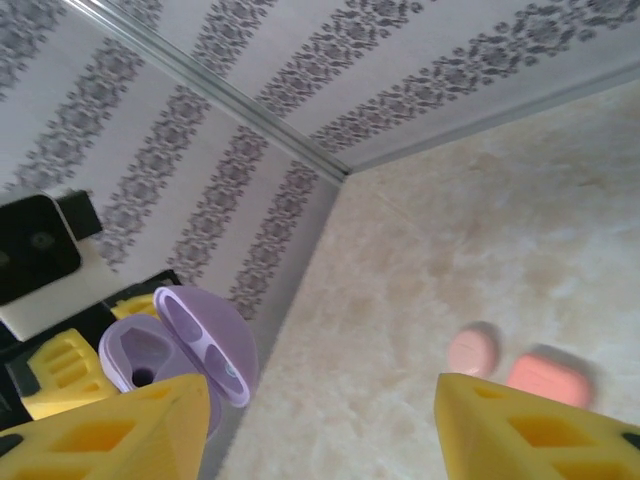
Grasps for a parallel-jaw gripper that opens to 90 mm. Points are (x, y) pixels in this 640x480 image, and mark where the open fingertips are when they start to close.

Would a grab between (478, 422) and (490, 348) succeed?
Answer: No

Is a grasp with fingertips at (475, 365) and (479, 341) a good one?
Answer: No

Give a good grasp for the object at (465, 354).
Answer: [[461, 384], [491, 324]]

